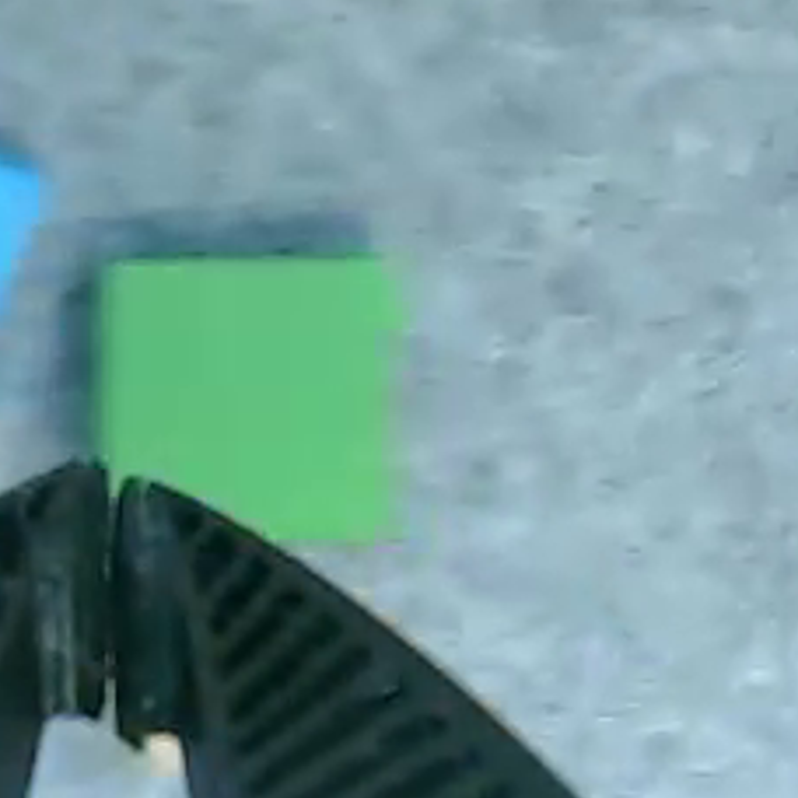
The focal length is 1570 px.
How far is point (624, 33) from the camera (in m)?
0.205
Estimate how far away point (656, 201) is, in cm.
21.0
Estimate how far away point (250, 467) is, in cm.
19.6
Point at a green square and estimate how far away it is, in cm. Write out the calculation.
Pixel: (243, 365)
Endpoints: (99, 399), (386, 399)
Size in the image = 386 − 99 = 287 px
Actual size ≈ 3.6 cm
Depth = focal length × actual size / size in the image = 1570 × 3.6 / 287 = 19.7 cm
